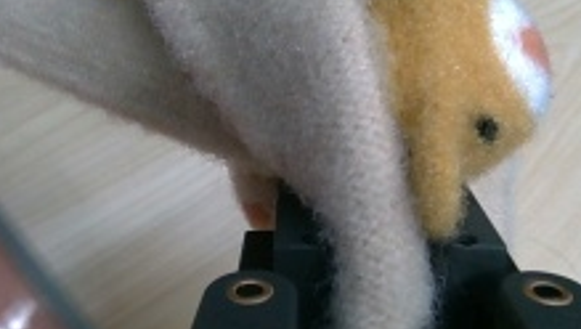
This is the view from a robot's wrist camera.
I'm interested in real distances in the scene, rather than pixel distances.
- How far from the spot at column 561, row 41 is the spot at column 152, row 245?
- about 31.2 cm
- I want to know how far the spot at column 208, row 229 is from the spot at column 343, row 179.
- about 17.7 cm
- which is nearer, the spot at column 67, row 6 or the spot at column 152, row 245
- the spot at column 67, row 6
- I want to know how far the spot at column 484, row 27 is from the camera.
- about 8.9 cm
- Tell me the distance from the camera to the spot at column 343, row 179.
- about 8.4 cm
